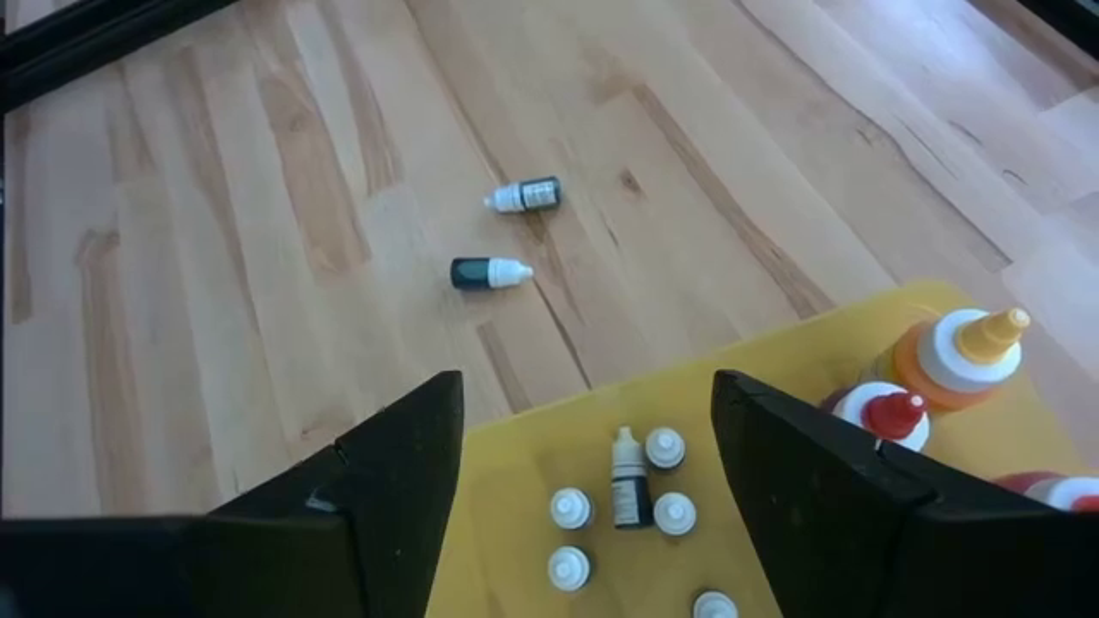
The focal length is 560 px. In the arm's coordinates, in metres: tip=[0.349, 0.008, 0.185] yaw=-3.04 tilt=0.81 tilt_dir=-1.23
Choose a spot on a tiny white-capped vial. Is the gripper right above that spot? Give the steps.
Tiny white-capped vial: pixel (570, 503)
Going straight down, the gripper lands at: (659, 498)
Error right in the picture ≈ -0.037 m
Error up in the picture ≈ -0.005 m
Picture right, in the arm's axes = (cos(yaw), sin(yaw)) = (cos(-3.04), sin(-3.04)) = (-0.995, -0.101)
Picture up, in the arm's axes = (-sin(yaw), cos(yaw)) = (0.101, -0.995)
Move = error right × picture right + error up × picture up = -0.037 × (-0.995, -0.101) + (-0.005) × (0.101, -0.995) = (0.036, 0.009) m
Target = tip + move = (0.349, 0.008) + (0.036, 0.009) = (0.385, 0.017) m
Length of the move = √(0.036² + 0.009²) = 0.037 m
Lined up (within 0.02 m)? 0.037 ≥ 0.02, so no
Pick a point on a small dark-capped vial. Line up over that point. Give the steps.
Small dark-capped vial: pixel (524, 196)
Going straight down, the gripper lands at: (659, 498)
Error right in the picture ≈ -0.067 m
Error up in the picture ≈ 0.178 m
Picture right, in the arm's axes = (cos(yaw), sin(yaw)) = (cos(-3.04), sin(-3.04)) = (-0.995, -0.101)
Picture up, in the arm's axes = (-sin(yaw), cos(yaw)) = (0.101, -0.995)
Move = error right × picture right + error up × picture up = -0.067 × (-0.995, -0.101) + 0.178 × (0.101, -0.995) = (0.085, -0.170) m
Target = tip + move = (0.349, 0.008) + (0.085, -0.170) = (0.434, -0.162) m
Length of the move = √(0.085² + (-0.170)²) = 0.190 m
Lined up before the move (within 0.02 m)? 0.190 ≥ 0.02, so no
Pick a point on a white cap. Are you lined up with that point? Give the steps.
White cap: pixel (570, 567)
Going straight down, the gripper lands at: (659, 498)
Error right in the picture ≈ -0.036 m
Error up in the picture ≈ -0.031 m
Picture right, in the arm's axes = (cos(yaw), sin(yaw)) = (cos(-3.04), sin(-3.04)) = (-0.995, -0.101)
Picture up, in the arm's axes = (-sin(yaw), cos(yaw)) = (0.101, -0.995)
Move = error right × picture right + error up × picture up = -0.036 × (-0.995, -0.101) + (-0.031) × (0.101, -0.995) = (0.033, 0.034) m
Target = tip + move = (0.349, 0.008) + (0.033, 0.034) = (0.382, 0.042) m
Length of the move = √(0.033² + 0.034²) = 0.047 m
Lined up (within 0.02 m)? 0.047 ≥ 0.02, so no
